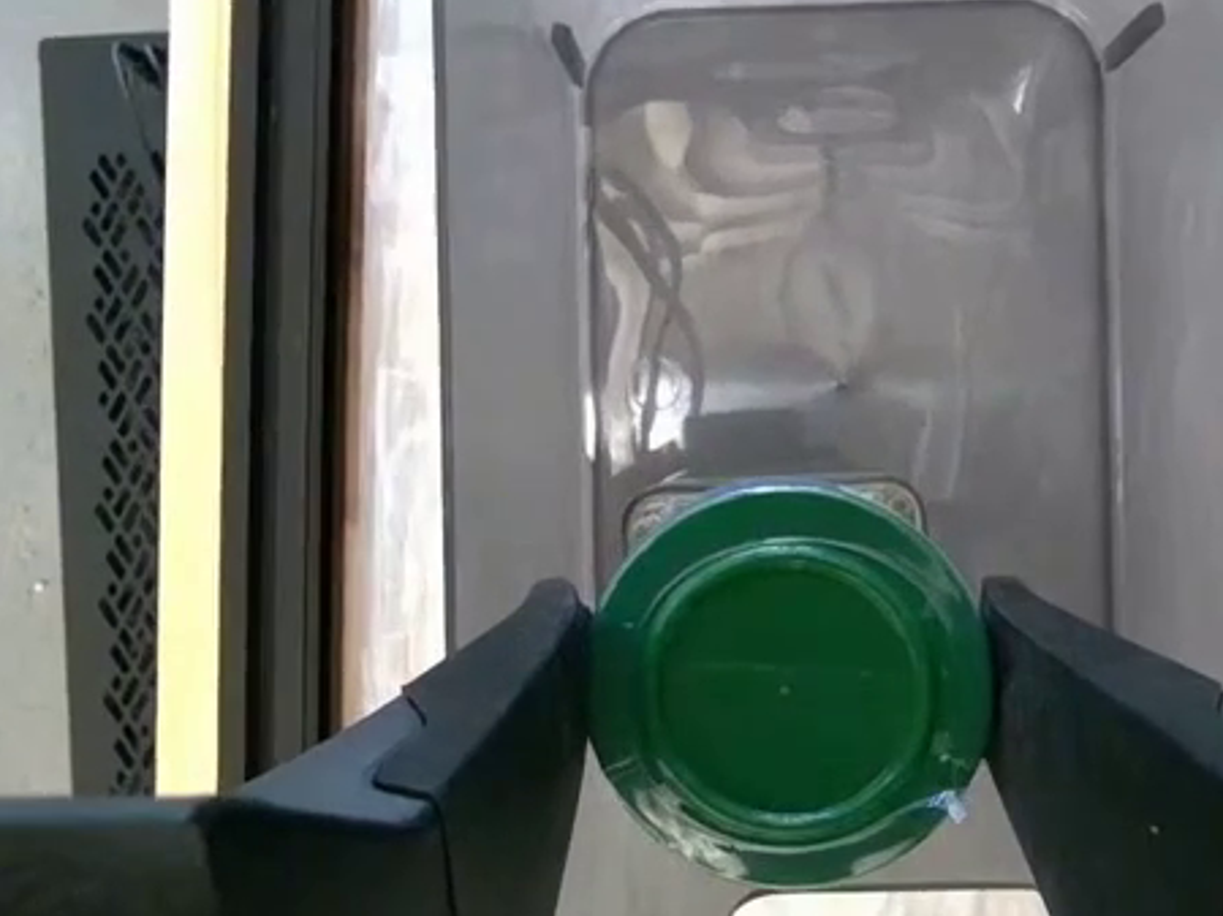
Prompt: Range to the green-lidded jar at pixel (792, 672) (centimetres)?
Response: 9.3

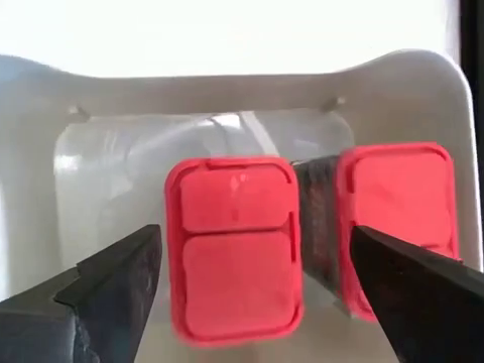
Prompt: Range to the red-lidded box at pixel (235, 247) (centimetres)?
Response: 11.4

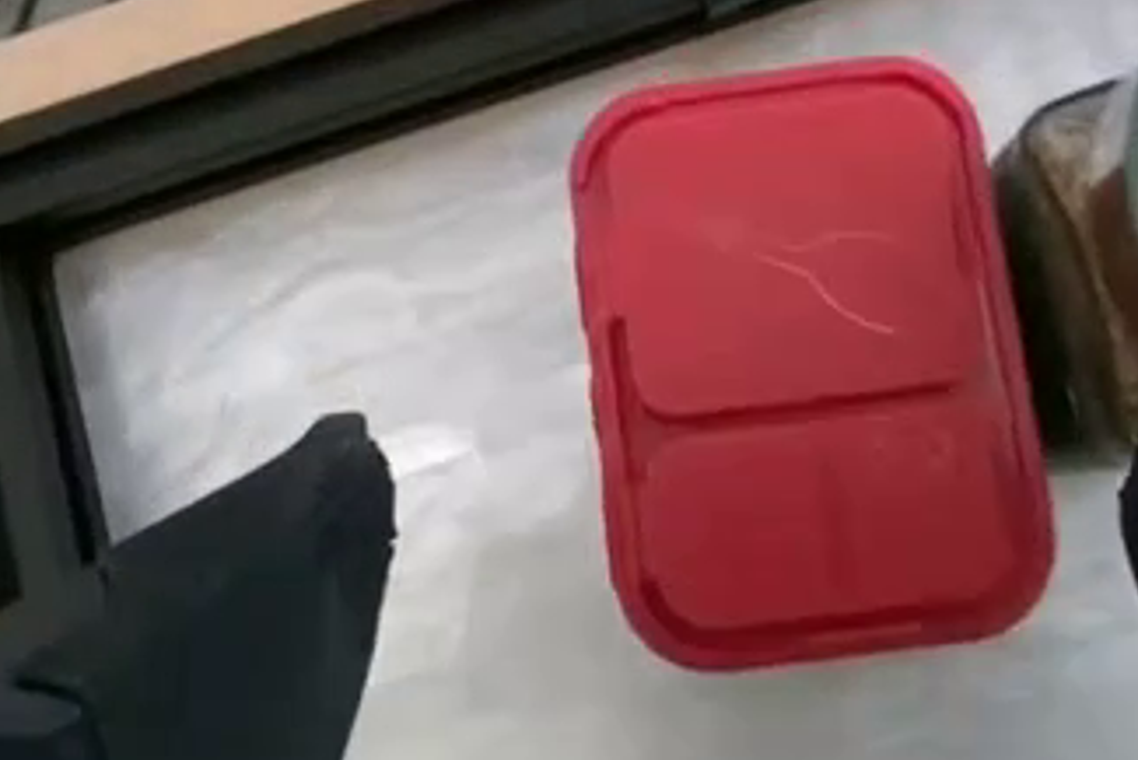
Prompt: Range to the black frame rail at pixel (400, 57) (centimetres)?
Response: 21.3

